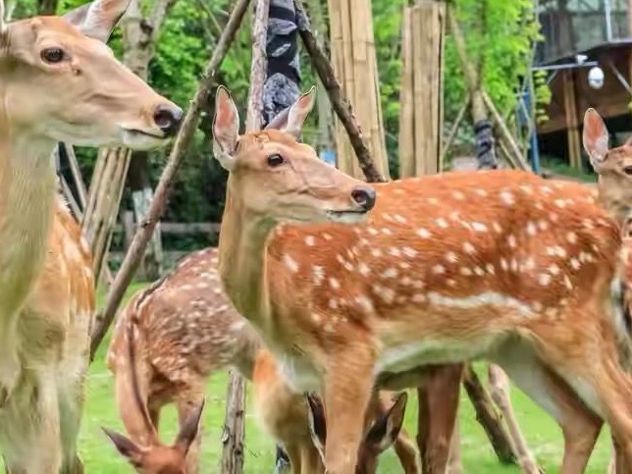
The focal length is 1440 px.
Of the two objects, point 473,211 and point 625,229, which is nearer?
point 473,211

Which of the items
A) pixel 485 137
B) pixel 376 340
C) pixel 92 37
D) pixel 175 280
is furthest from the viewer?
pixel 485 137

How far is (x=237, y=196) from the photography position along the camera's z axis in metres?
5.30

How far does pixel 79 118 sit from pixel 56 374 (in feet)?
4.17

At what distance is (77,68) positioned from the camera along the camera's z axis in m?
4.40

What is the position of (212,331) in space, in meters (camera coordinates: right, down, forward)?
(-0.53, 0.49, 7.49)

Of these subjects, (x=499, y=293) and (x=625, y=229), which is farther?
(x=625, y=229)

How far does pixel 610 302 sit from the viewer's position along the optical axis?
6.10 meters

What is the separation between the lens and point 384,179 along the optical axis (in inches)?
297

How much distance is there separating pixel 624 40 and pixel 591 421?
27575 millimetres

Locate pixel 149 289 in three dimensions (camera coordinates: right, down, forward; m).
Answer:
(-0.90, 0.29, 7.84)

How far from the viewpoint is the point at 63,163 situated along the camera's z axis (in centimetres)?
1888

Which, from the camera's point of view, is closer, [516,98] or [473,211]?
[473,211]

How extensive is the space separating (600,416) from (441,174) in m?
1.28

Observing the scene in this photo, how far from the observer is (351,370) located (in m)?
5.48

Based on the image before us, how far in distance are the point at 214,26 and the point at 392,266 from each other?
1511 cm

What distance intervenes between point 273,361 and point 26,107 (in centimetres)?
232

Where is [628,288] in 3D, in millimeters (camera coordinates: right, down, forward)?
(1427, 233, 6526)

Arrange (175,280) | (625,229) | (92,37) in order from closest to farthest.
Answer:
(92,37), (175,280), (625,229)

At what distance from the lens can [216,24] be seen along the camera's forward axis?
18.7m

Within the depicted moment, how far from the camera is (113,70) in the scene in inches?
174

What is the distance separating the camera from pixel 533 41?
2814 cm

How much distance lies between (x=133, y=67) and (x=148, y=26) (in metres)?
0.35
